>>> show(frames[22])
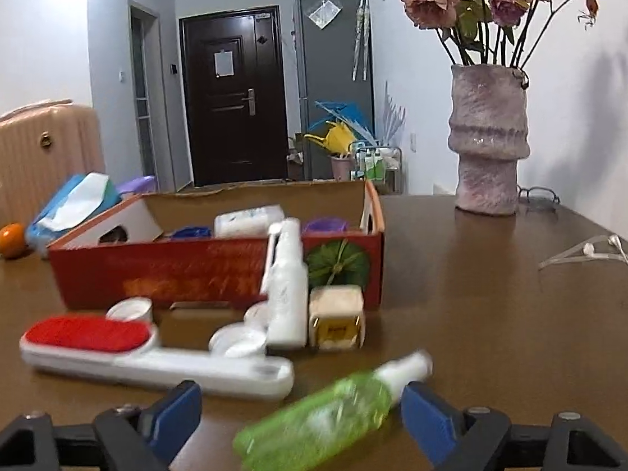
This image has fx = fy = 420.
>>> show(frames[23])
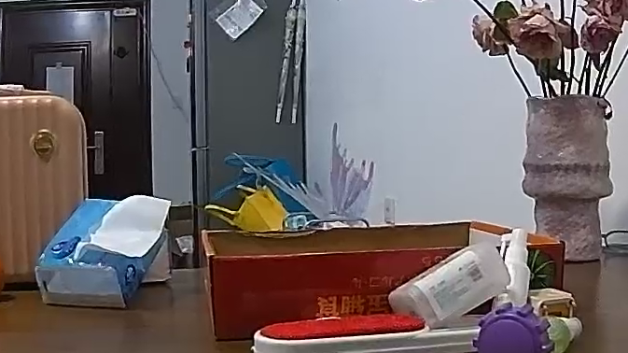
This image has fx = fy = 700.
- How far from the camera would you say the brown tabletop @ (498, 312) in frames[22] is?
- The camera is 34 cm from the brown tabletop @ (498, 312) in frames[22].
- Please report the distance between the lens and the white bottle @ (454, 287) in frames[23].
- About 53 cm from the camera.
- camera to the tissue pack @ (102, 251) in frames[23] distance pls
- The camera is 69 cm from the tissue pack @ (102, 251) in frames[23].
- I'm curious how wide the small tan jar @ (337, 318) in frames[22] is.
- Close to 4 cm.
